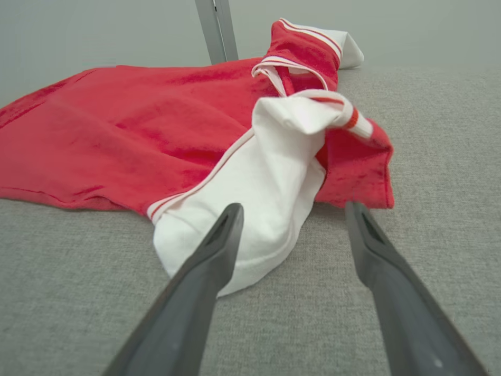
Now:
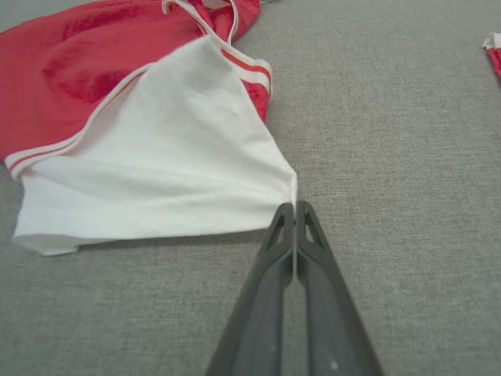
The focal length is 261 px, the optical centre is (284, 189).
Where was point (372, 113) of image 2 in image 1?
[427, 224]
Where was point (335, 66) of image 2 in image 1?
hidden
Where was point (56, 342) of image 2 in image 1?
out of view
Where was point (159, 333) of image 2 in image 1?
out of view
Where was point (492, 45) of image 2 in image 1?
out of view
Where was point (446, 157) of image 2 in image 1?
out of view
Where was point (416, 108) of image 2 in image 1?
[472, 220]
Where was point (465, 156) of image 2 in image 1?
out of view
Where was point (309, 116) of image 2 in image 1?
hidden
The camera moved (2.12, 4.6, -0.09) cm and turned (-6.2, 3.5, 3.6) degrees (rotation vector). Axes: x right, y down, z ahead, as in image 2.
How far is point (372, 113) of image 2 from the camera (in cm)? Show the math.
Same point in image 1: (427, 224)
Lens distortion: small
Without the rotation = (427, 224) rotated by (6.2, -3.5, -3.6) degrees = (407, 187)
Parallax in y = 187 - 113 = 74 px
Pixels from centre = 187 - 189 = -2 px
Depth = (focal length * move down - pixels from centre * move ahead) / parallax = (261 * 4.6 - (-2) * (-0.09)) / 74 = (1200.6 - 0.18) / 74 = 1200.42 / 74 = 16.2 cm
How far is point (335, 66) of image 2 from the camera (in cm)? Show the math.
Same point in image 1: hidden, so can't triangulate
Depth ~ 19.5 cm
